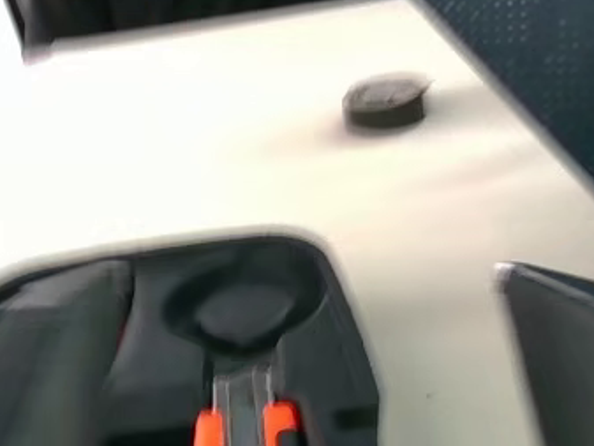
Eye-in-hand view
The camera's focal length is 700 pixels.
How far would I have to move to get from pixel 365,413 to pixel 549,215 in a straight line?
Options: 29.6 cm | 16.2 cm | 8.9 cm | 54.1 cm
16.2 cm
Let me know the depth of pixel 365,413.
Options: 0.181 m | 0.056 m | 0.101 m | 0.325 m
0.181 m
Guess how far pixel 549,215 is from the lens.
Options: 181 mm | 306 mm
306 mm
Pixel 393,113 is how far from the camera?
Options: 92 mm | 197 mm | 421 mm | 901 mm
421 mm
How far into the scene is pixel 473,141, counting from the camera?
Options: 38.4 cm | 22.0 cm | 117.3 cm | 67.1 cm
38.4 cm
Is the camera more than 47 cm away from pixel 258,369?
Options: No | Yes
No
